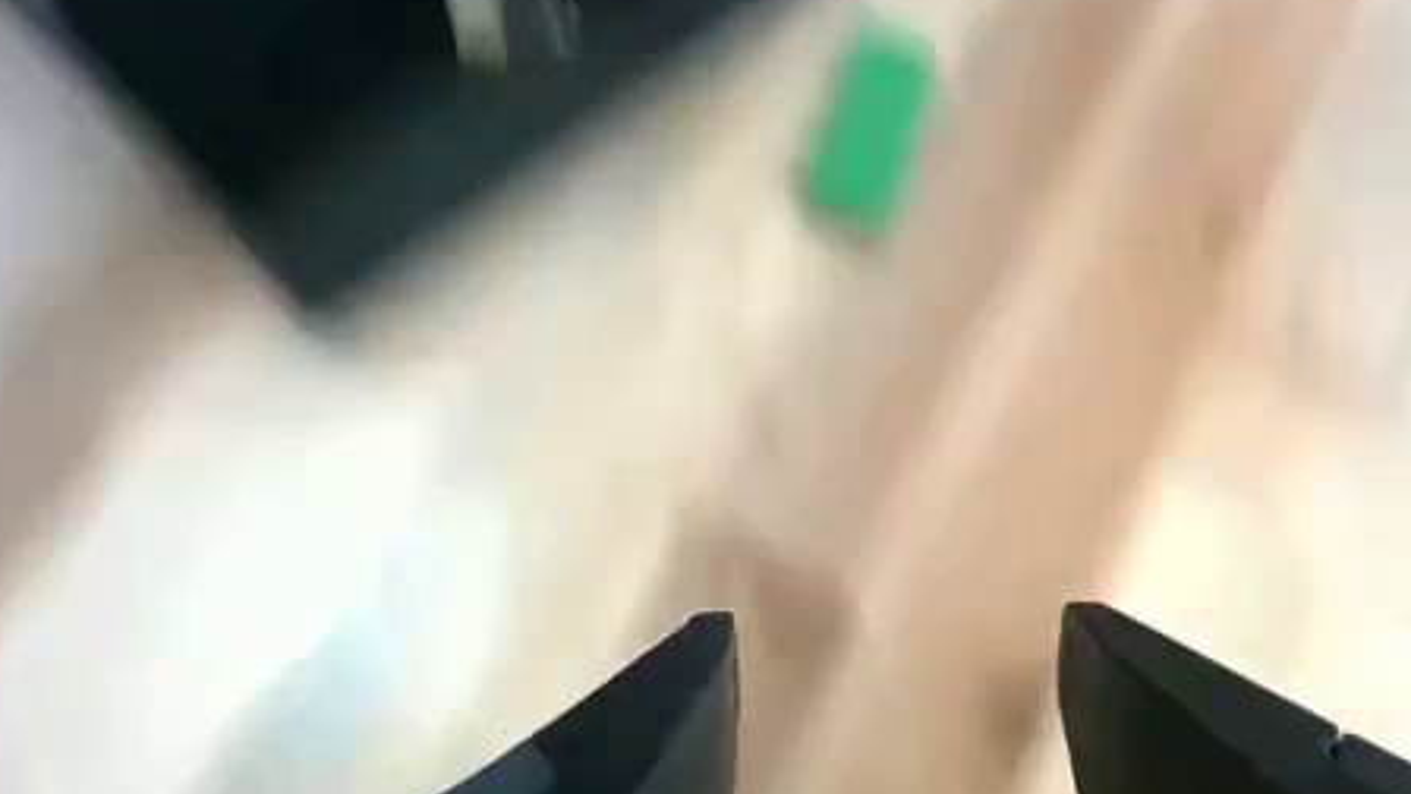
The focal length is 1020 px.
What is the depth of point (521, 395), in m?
0.19
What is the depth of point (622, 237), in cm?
20.4
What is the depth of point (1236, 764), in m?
0.07
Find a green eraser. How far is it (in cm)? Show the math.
Position in the image: (877, 118)
Endpoints: (825, 109), (920, 144)
Apparent size = √((920 − 825)² + (144 − 109)²) = 101 px
True size ≈ 2.2 cm
Depth = focal length × true size ÷ apparent size = 1020 × 2.2 ÷ 101 = 22.2 cm
